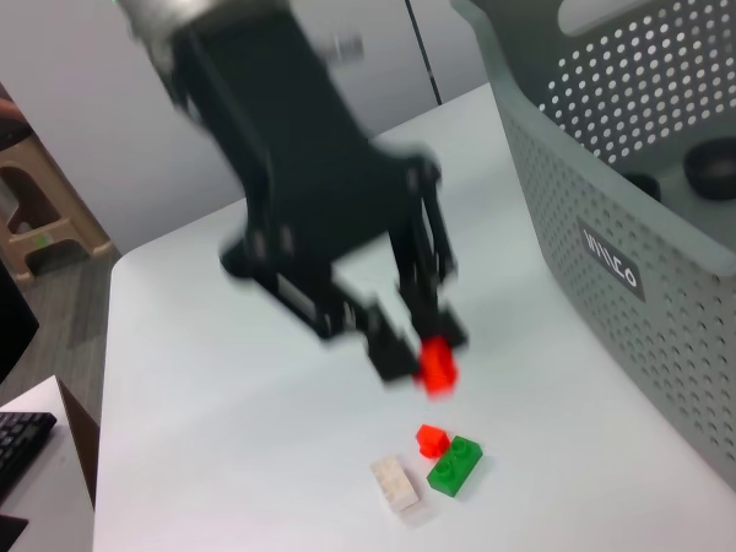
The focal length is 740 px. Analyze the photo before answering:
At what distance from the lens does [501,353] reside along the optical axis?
1.525ft

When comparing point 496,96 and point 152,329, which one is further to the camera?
point 152,329

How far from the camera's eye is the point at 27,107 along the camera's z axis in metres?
0.723

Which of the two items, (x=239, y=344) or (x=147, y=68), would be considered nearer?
(x=239, y=344)

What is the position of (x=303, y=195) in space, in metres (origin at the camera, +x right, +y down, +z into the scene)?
(-0.027, -0.033, 0.307)

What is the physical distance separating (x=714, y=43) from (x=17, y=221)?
250.7cm

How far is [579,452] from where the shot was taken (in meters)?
0.391

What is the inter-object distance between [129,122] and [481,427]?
50.2cm

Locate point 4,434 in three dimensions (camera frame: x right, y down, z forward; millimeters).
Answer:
(-438, 192, 908)

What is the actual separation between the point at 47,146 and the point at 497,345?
515mm

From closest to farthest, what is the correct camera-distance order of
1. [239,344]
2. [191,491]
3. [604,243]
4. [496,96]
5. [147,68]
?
[604,243] < [496,96] < [191,491] < [239,344] < [147,68]

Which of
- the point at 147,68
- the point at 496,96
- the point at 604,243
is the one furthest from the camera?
the point at 147,68

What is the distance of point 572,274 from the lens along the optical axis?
42.5cm

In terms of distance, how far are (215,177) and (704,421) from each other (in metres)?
0.588

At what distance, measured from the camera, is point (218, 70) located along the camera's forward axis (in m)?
0.314

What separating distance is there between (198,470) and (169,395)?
0.090m

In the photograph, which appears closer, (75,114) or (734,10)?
(734,10)

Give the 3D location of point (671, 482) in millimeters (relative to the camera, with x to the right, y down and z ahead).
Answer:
(146, 100, 360)

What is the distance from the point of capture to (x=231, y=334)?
1.933 ft

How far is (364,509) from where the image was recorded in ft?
1.354

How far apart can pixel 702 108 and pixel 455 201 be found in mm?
193

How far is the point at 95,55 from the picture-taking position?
70.7cm

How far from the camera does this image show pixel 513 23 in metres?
0.451
